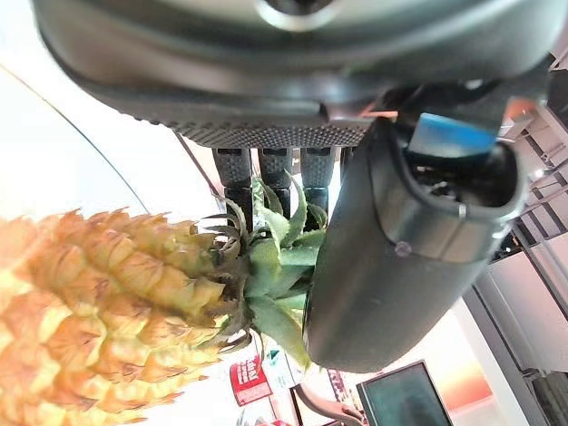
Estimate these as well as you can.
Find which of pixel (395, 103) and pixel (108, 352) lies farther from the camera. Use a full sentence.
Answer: Comparing how far pixel (395, 103) and pixel (108, 352) are from the camera, the farther is pixel (108, 352).
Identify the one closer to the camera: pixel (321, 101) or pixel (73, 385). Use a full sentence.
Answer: Of pixel (321, 101) and pixel (73, 385), the camera is closer to pixel (321, 101).
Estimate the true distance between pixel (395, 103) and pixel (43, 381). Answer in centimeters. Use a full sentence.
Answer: Taking depth into account, pixel (395, 103) and pixel (43, 381) are 13.9 centimeters apart.
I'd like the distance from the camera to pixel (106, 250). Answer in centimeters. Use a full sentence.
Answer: Relative to the camera, pixel (106, 250) sits at a depth of 11.1 centimeters.
